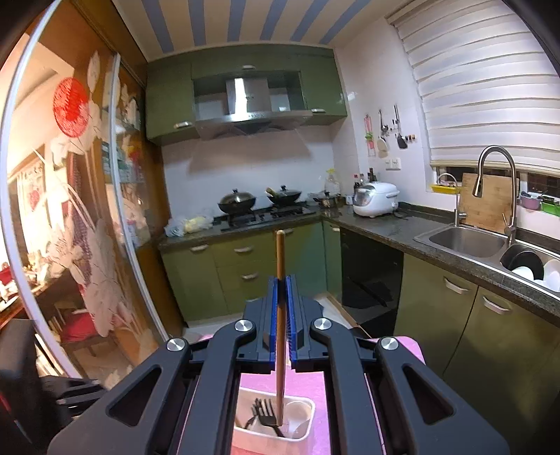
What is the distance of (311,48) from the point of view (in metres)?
1.478

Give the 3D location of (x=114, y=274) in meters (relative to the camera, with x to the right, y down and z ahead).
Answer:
(-0.777, 0.204, 0.797)

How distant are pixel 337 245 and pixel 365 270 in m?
0.353

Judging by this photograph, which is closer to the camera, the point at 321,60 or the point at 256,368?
the point at 256,368

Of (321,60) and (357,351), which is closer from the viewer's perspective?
(357,351)

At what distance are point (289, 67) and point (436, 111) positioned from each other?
1266 millimetres

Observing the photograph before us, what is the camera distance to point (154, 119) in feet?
4.412

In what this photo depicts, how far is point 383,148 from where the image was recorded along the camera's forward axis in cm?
150.4

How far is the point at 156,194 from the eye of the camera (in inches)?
64.71

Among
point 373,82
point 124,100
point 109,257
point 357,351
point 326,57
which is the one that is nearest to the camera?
point 357,351

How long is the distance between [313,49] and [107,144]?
1.895 m

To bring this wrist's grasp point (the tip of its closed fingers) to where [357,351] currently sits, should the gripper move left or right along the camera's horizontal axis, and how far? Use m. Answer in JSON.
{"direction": "right", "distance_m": 0.027}

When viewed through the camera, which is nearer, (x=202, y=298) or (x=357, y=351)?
(x=357, y=351)

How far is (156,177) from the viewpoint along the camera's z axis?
166.7cm

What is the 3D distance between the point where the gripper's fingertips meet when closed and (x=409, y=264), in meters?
0.889

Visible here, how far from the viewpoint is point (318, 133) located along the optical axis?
209.3cm

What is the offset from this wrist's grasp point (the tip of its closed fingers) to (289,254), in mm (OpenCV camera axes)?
(87, 144, 1544)

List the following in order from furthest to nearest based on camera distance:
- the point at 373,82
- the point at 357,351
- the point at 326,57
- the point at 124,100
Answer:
the point at 326,57, the point at 373,82, the point at 124,100, the point at 357,351

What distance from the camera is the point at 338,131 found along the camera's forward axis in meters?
1.950

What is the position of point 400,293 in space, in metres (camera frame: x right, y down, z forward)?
(0.585, 0.299, 0.884)

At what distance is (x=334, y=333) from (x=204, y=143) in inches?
83.07

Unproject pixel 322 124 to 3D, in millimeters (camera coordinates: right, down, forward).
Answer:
(456, -1111, 2018)

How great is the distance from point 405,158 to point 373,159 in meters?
0.372

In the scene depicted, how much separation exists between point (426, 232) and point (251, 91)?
168.3 centimetres

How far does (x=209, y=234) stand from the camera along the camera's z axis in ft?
5.015

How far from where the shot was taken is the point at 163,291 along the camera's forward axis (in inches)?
55.77

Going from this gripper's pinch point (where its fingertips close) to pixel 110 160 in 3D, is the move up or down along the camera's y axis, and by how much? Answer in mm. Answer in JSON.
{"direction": "up", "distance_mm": 424}
